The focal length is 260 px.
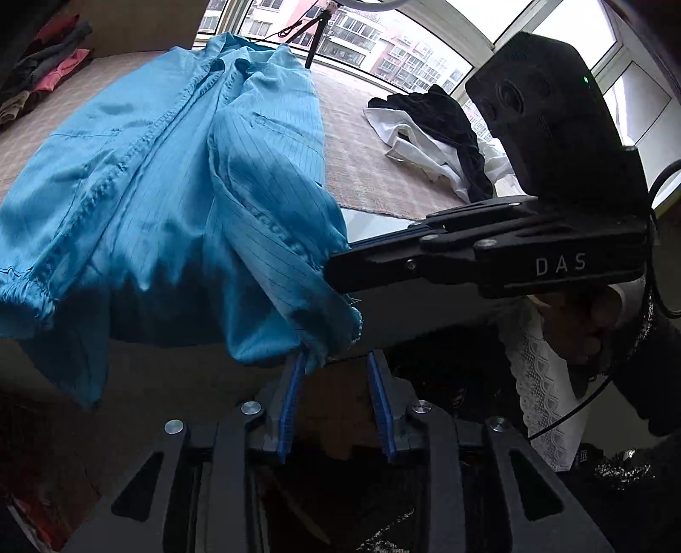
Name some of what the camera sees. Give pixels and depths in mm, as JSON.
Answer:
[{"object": "pinkish mat", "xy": [365, 161], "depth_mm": 314}, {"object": "blue pinstriped jacket", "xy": [170, 169], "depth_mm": 154}]

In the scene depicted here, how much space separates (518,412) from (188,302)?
1.098 meters

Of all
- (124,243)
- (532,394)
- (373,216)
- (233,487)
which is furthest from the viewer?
(532,394)

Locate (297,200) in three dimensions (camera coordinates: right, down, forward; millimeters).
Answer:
(-21, -47, 136)

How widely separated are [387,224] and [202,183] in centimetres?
17.8

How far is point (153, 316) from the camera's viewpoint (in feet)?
0.449

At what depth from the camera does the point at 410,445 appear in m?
0.070

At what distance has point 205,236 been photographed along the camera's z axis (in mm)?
137

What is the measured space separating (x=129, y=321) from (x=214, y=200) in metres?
0.098

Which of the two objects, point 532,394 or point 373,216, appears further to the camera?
point 532,394

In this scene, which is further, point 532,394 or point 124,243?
point 532,394

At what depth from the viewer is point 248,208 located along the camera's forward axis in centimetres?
13.5

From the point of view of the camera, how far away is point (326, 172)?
25.9 cm

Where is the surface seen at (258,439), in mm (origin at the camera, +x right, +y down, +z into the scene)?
(-25, 50, 72)

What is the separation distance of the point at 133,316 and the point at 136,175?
0.328 feet

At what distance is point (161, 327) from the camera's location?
0.146m

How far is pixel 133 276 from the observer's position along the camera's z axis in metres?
0.118

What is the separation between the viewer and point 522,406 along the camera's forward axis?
0.732 meters
